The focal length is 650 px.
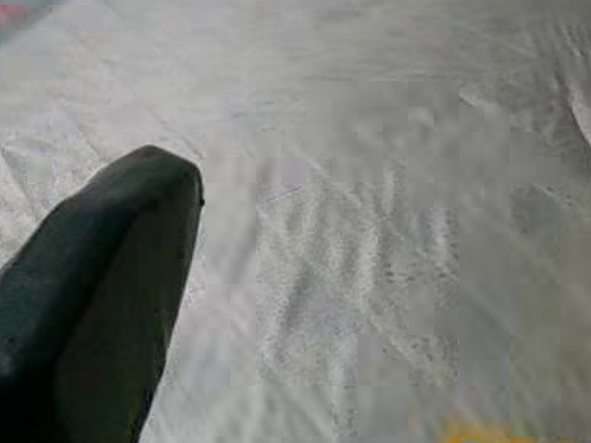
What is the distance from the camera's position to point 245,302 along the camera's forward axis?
2.015ft

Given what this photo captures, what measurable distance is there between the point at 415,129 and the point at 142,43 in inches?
19.54

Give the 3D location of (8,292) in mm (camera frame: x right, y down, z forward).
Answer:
(-27, 6, 65)

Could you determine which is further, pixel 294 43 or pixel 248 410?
pixel 294 43

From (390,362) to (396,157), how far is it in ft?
1.008

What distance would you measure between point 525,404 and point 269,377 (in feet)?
0.683

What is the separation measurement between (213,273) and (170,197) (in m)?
0.563

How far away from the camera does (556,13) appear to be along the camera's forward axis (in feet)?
3.665

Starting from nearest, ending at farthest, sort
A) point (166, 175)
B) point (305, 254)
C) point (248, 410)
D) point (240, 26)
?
point (166, 175) → point (248, 410) → point (305, 254) → point (240, 26)

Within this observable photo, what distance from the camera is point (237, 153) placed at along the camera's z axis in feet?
2.633

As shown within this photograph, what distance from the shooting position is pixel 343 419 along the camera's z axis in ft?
1.701

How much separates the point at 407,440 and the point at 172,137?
495 mm

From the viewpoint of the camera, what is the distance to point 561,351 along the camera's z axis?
1.838 ft

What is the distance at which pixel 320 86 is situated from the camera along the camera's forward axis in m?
0.932

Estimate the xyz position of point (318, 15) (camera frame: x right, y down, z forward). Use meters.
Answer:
(0.041, -0.375, 1.141)

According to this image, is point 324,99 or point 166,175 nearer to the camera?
point 166,175

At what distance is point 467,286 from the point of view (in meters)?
0.620

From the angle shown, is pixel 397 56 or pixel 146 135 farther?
pixel 397 56

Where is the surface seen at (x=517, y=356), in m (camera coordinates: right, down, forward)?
(0.192, 0.116, 0.558)

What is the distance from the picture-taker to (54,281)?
0.216 ft

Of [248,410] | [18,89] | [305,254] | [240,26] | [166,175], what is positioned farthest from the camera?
[240,26]

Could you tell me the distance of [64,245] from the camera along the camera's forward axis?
0.071 metres

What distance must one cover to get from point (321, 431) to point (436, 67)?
0.636 m
